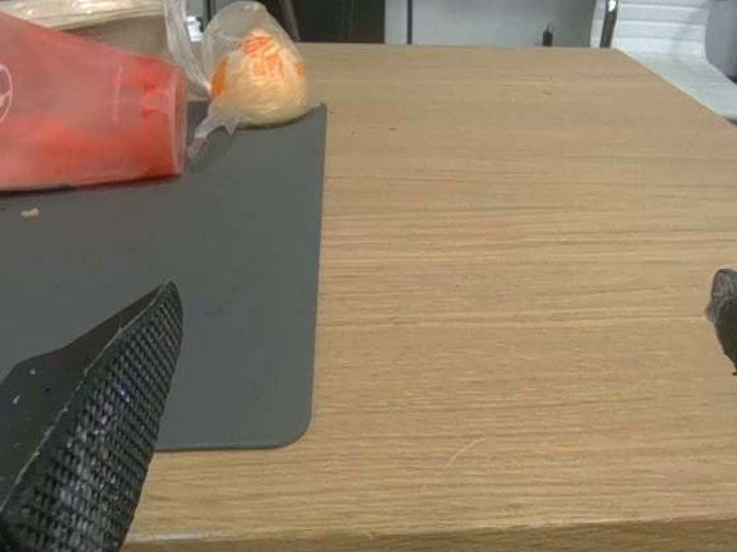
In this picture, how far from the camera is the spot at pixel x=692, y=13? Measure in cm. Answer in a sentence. The depth at the spot at pixel x=692, y=13 is 244.7 cm.
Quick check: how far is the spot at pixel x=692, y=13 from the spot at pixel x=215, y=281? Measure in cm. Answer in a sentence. The distance of the spot at pixel x=692, y=13 from the spot at pixel x=215, y=281 is about 263.2 cm.
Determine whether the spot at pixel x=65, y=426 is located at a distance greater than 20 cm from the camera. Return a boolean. False
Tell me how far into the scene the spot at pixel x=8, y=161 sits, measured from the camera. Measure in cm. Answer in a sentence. The distance from the camera to the spot at pixel x=8, y=161 is 39.4 cm.
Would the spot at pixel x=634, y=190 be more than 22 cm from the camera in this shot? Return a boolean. True
